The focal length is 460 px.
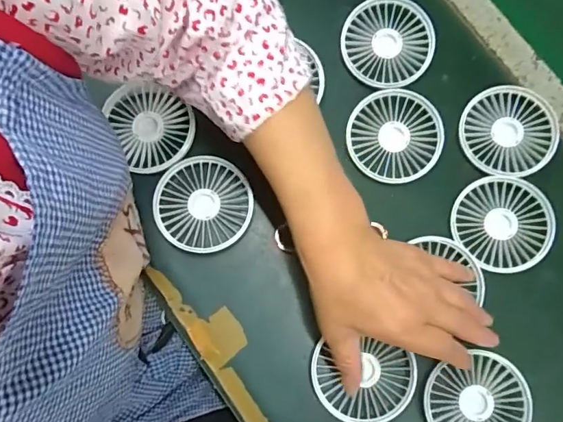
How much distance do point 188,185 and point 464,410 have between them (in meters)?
0.314

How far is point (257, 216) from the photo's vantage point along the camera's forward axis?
1.407 feet

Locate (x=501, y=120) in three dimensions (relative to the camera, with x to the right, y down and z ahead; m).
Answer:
(0.210, -0.086, 0.447)

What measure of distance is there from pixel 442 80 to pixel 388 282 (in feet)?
0.771

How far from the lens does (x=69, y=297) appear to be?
0.901 feet

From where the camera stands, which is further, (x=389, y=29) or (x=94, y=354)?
(x=389, y=29)

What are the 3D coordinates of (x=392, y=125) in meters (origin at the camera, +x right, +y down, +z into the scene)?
(0.105, -0.081, 0.444)

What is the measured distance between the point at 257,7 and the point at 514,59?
290 millimetres

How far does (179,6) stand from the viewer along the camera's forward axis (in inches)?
11.53

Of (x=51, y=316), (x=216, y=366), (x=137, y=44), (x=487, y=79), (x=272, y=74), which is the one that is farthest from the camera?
(x=487, y=79)

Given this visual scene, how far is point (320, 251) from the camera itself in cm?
34.0

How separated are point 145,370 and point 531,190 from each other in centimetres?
39.8

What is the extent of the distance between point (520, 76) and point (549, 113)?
4.9 centimetres

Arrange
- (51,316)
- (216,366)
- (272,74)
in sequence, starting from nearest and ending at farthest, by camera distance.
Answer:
(51,316), (272,74), (216,366)

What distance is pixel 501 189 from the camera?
17.02 inches

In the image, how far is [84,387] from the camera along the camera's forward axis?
11.31 inches

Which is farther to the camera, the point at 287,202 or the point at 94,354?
the point at 287,202

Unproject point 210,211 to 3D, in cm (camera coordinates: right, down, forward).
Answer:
(-6.5, 0.1, 42.7)

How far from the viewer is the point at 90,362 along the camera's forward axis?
11.24 inches

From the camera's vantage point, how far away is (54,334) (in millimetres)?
258

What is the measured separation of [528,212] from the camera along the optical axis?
0.425 m

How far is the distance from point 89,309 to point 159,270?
13.2 cm

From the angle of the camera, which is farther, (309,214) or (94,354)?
(309,214)
